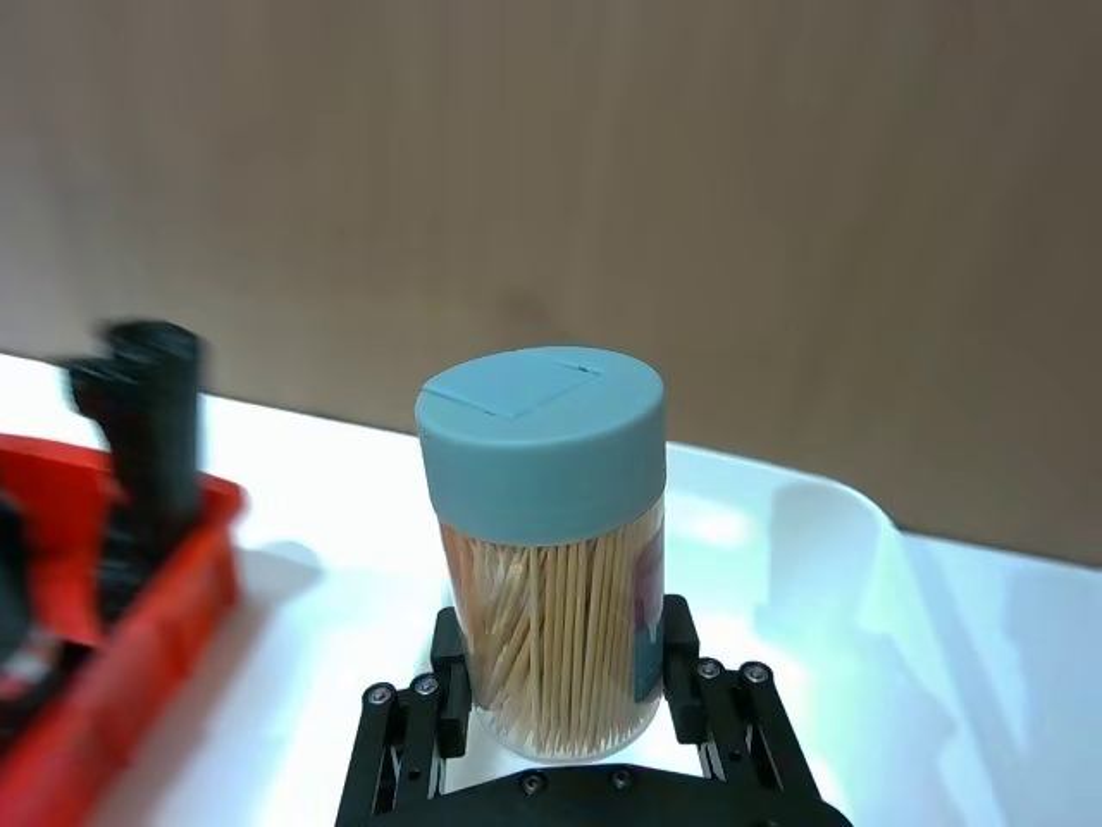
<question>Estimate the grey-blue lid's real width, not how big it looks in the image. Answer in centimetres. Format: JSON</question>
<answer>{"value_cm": 4.2}</answer>
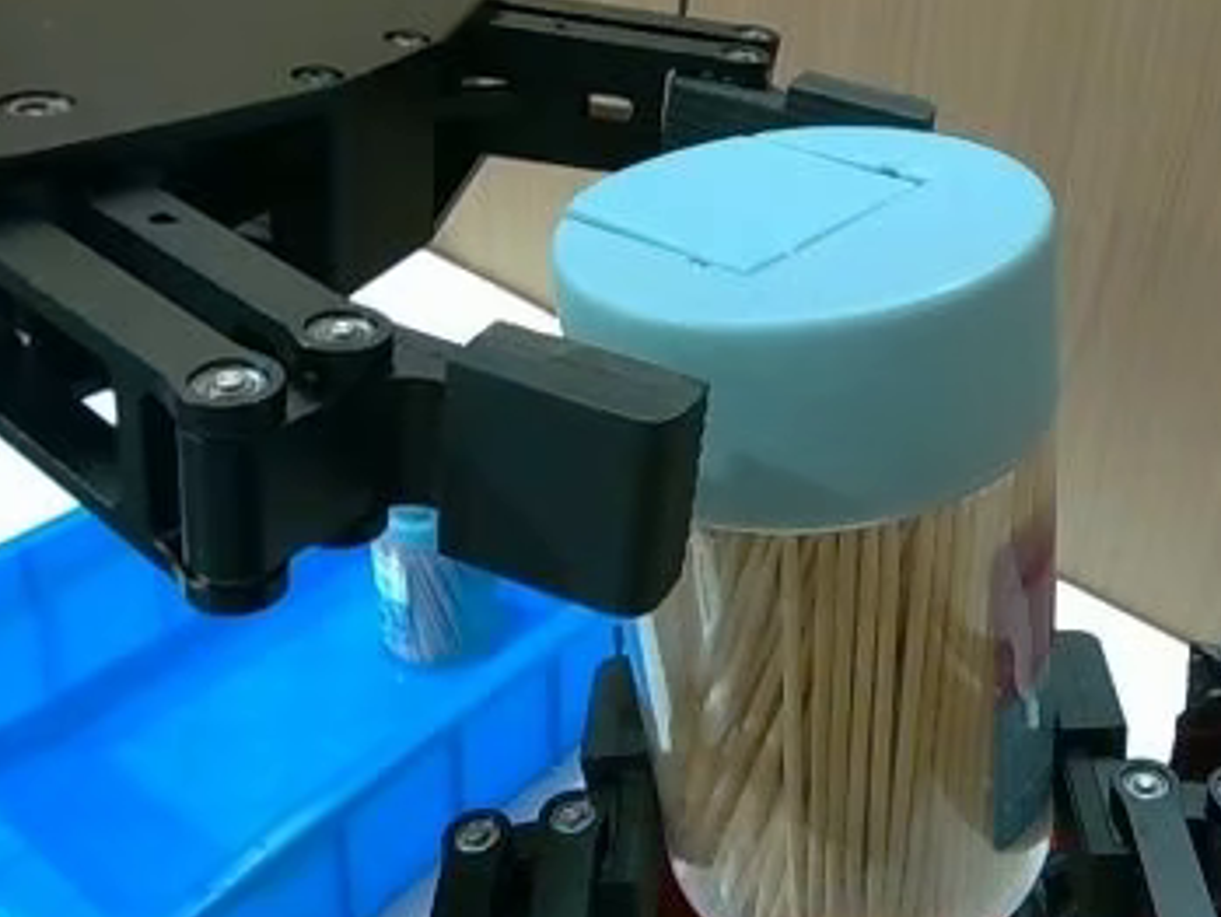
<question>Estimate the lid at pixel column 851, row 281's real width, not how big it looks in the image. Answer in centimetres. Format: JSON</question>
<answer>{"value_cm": 4.1}</answer>
